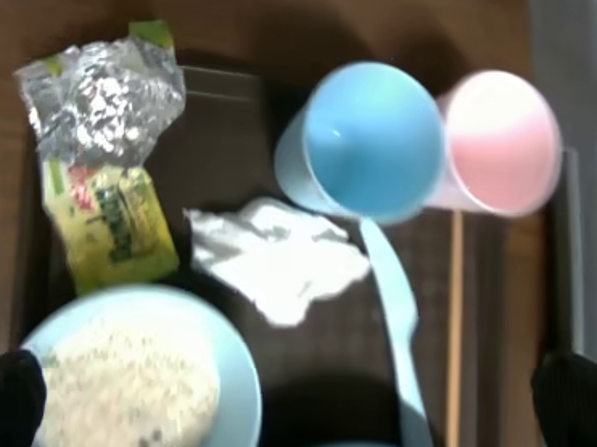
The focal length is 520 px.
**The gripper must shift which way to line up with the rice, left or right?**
From what I can see, left.

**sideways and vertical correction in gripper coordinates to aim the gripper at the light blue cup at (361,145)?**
Shift 41 millimeters right and 36 millimeters down.

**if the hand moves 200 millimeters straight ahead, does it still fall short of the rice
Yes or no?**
no

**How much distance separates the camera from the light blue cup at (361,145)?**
Around 306 millimeters.

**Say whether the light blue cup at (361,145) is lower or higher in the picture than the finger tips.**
The light blue cup at (361,145) is higher in the picture.

